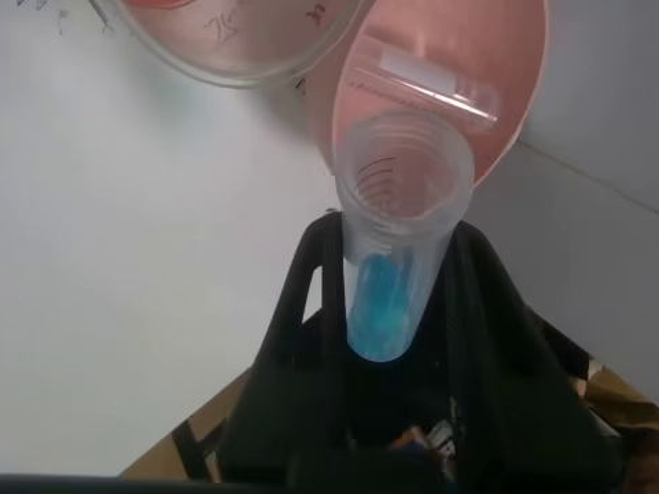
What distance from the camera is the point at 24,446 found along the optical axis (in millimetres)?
300

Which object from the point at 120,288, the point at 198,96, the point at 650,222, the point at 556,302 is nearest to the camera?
the point at 198,96

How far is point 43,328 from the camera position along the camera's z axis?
261 millimetres

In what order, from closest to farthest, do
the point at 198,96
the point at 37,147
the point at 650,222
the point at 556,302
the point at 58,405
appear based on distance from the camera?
the point at 37,147
the point at 198,96
the point at 58,405
the point at 650,222
the point at 556,302

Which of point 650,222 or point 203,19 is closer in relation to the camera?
point 203,19

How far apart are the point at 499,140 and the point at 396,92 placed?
0.08 metres

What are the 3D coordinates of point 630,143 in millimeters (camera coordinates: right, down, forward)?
(231, -80, 327)

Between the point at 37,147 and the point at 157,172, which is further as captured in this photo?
the point at 157,172

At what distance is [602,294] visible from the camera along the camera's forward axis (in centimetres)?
49.9

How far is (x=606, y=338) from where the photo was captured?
558 millimetres

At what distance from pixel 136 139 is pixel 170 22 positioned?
0.06 m

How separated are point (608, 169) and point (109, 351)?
1.337ft

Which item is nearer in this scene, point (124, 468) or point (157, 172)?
point (157, 172)

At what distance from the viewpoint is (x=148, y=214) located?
25.7 cm

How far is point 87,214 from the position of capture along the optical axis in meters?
0.24

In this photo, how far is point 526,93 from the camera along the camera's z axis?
10.56 inches

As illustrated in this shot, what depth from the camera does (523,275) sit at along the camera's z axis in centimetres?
64.1

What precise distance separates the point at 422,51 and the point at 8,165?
9.00 inches

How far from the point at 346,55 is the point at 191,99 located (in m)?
0.09

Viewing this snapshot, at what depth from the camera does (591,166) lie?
0.38m

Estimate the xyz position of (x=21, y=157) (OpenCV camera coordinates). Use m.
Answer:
(-0.139, -0.040, 0.208)

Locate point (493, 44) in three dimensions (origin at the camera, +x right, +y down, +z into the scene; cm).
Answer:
(9.9, -12.2, 26.4)

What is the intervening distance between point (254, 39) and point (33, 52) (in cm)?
9.8
